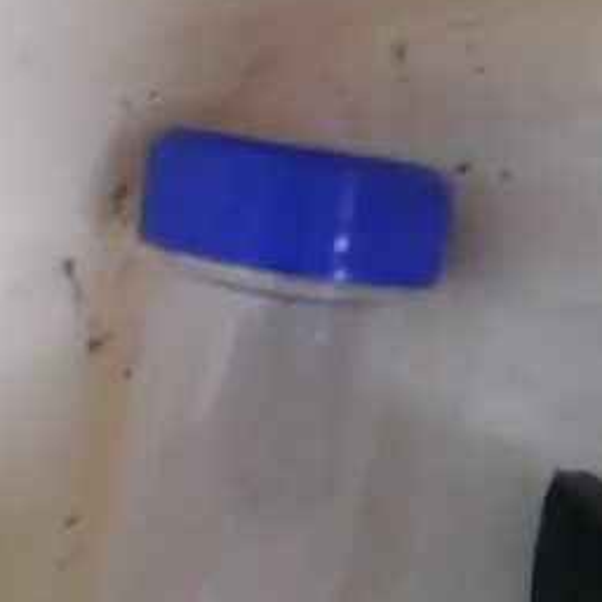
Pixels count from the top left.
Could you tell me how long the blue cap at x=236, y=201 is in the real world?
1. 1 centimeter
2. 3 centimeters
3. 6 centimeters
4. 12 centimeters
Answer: 2
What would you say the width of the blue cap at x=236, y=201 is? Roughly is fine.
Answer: 1 centimeter.
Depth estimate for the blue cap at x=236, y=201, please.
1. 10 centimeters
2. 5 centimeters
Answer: 1
